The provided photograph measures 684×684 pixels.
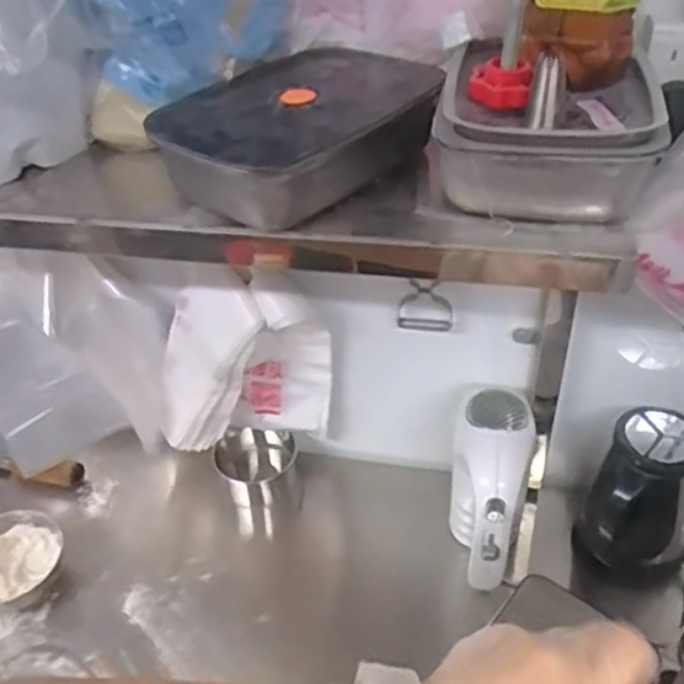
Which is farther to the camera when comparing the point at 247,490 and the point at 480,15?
the point at 247,490

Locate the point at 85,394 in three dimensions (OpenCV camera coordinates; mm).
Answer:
(-293, 60, 836)

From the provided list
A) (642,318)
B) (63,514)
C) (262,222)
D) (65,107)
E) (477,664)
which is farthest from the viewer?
(63,514)

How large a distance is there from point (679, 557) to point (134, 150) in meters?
0.652

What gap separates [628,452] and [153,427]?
526 millimetres

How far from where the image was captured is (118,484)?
35.19 inches

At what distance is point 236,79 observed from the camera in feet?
1.628

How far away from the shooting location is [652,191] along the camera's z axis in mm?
469

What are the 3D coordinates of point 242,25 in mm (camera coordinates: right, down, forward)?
(-68, -218, 505)

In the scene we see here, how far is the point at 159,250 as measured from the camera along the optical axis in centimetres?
49.0

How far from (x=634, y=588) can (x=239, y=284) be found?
0.517 m

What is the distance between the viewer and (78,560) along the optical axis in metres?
0.817

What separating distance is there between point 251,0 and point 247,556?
64.5cm

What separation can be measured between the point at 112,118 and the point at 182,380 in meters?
0.342

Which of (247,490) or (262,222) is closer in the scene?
(262,222)

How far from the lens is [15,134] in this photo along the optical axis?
49.2cm

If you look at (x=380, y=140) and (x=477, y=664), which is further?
(x=380, y=140)

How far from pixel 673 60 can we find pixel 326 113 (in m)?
0.264

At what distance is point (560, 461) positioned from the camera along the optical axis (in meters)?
0.813

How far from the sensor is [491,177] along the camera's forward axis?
41.7 cm

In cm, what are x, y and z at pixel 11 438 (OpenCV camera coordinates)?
(-37.1, 10.8, 82.2)

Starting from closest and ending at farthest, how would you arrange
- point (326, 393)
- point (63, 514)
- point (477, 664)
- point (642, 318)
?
point (477, 664) → point (642, 318) → point (326, 393) → point (63, 514)

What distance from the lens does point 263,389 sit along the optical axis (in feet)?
2.749
